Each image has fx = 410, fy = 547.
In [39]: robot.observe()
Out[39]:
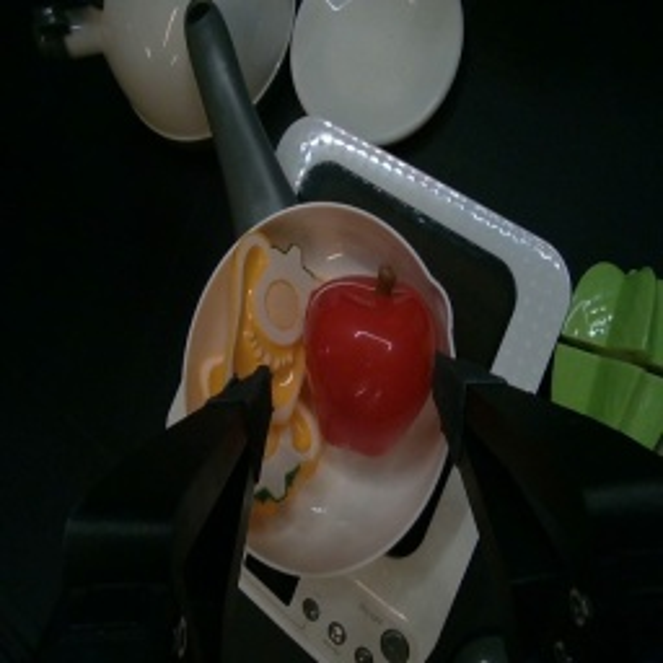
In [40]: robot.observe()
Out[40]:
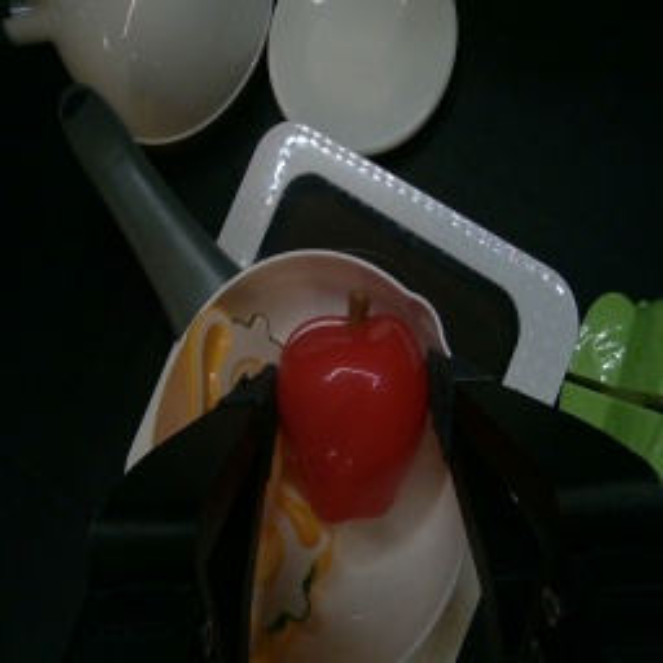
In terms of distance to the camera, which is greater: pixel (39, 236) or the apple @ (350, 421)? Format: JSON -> {"answer": "pixel (39, 236)"}
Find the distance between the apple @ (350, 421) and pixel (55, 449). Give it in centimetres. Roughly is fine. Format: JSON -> {"answer_cm": 19}
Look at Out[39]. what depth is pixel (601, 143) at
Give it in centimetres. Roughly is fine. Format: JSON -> {"answer_cm": 21}
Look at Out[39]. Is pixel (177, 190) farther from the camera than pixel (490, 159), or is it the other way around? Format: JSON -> {"answer": "pixel (177, 190)"}
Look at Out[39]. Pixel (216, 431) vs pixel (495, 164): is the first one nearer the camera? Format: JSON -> {"answer": true}
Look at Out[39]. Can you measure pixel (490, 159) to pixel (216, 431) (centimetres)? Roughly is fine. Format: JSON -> {"answer_cm": 19}
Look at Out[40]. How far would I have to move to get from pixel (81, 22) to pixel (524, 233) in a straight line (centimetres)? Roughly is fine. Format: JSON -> {"answer_cm": 24}
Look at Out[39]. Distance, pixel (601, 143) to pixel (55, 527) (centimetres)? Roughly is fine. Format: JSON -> {"answer_cm": 36}
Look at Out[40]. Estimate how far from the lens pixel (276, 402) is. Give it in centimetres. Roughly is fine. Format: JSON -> {"answer_cm": 13}
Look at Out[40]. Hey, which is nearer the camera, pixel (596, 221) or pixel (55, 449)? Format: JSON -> {"answer": "pixel (596, 221)"}
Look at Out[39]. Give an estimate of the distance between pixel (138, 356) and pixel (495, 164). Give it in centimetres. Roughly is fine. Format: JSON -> {"answer_cm": 23}
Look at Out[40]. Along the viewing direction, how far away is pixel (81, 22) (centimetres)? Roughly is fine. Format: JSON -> {"answer_cm": 21}
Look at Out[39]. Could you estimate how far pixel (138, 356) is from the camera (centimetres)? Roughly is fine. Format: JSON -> {"answer_cm": 26}
